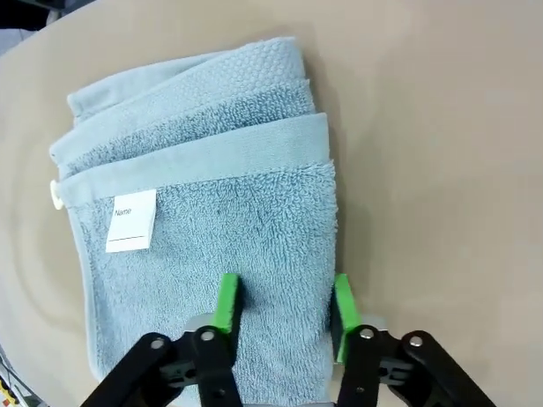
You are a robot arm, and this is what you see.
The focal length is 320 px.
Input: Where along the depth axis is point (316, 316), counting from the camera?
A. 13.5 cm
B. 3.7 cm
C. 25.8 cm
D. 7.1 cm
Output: A. 13.5 cm
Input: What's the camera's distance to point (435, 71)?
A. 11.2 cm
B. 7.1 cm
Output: A. 11.2 cm
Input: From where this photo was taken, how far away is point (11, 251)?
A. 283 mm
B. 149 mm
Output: A. 283 mm
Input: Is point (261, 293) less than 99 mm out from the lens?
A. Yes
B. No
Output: B. No
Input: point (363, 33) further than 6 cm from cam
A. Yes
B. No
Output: A. Yes
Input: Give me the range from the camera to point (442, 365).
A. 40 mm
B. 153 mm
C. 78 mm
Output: C. 78 mm
